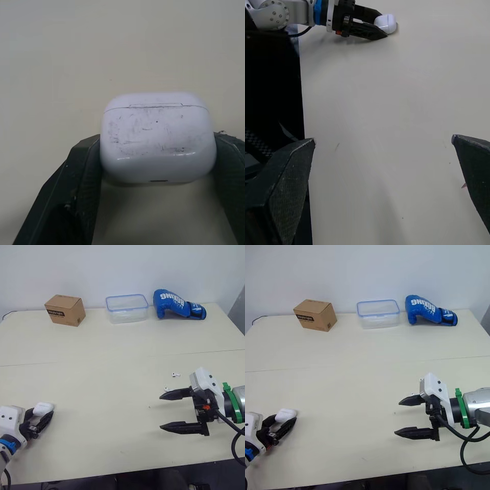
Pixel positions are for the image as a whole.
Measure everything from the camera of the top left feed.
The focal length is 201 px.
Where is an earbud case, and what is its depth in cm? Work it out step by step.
Pixel: (158, 138)
Edges: (100, 140), (214, 137)
Span in pixels = √((214 - 100)² + (140 - 137)²) = 114 px
Actual span ≈ 4.7 cm
Distance = focal length × actual span / span in pixels = 201 × 4.7 / 114 = 8.3 cm
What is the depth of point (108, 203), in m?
0.089
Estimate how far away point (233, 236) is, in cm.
8.0
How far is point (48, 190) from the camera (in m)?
0.063
